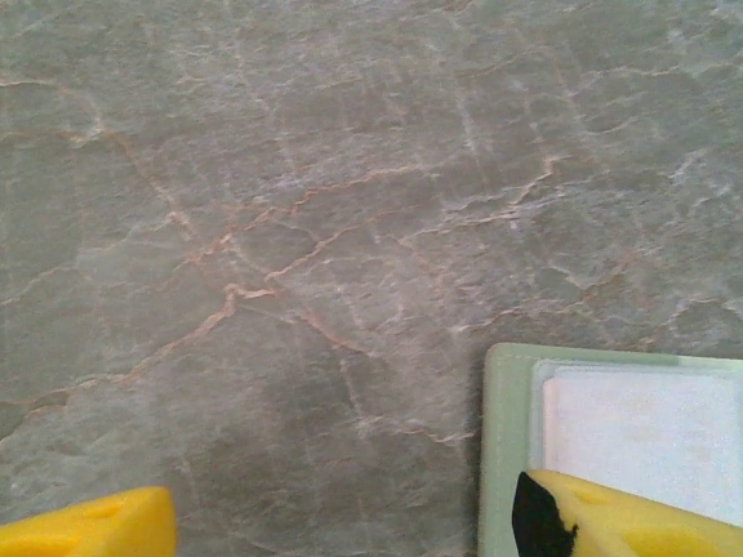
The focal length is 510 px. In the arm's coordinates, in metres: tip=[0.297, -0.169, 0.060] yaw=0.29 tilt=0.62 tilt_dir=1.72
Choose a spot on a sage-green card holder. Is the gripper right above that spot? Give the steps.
Sage-green card holder: at (654, 426)
Going straight down, the gripper lands at: (328, 463)
Offset right in the image ≈ 0.094 m
Offset up in the image ≈ 0.008 m
Image right, in the arm's axes = (cos(yaw), sin(yaw)) = (cos(0.29), sin(0.29)) = (0.958, 0.286)
Image up, in the arm's axes = (-sin(yaw), cos(yaw)) = (-0.286, 0.958)
Move = offset right × image right + offset up × image up = 0.094 × (0.958, 0.286) + 0.008 × (-0.286, 0.958) = (0.088, 0.035) m
Goal = tip + move = (0.297, -0.169) + (0.088, 0.035) = (0.385, -0.134) m
Distance to move = √(0.088² + 0.035²) = 0.095 m
Lined up (within 0.02 m)? 0.095 ≥ 0.02, so no
